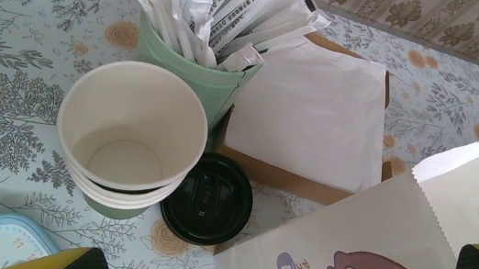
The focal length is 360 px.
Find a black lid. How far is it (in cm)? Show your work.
Pixel: (207, 211)
Edges: (181, 238), (242, 170)
Size in the image = √((242 - 181)² + (238 - 170)²) = 91 px
Actual size ≈ 8.9 cm
Depth = focal length · actual size / size in the image = 360 · 8.9 / 91 = 35.2 cm
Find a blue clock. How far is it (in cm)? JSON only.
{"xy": [11, 239], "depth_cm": 27.3}
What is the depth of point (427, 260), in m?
0.137
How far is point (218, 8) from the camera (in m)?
0.310
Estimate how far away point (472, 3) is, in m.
0.646
